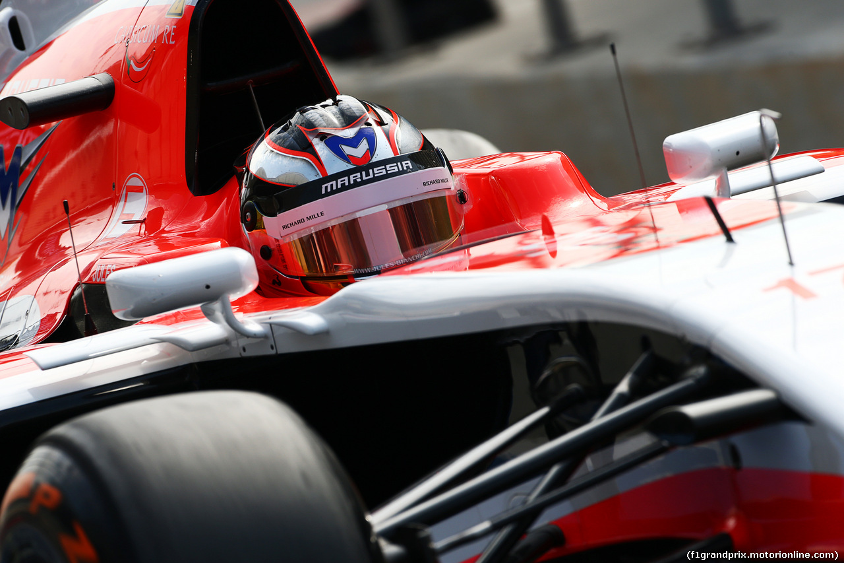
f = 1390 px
As for the racing helmet seen at (345, 196) and the white mirror housing seen at (181, 283), the farther away is the racing helmet.
Edge to edge, the racing helmet seen at (345, 196) spans 0.25 metres.
A ruler laid along the white mirror housing seen at (181, 283) would read about 0.16 metres.
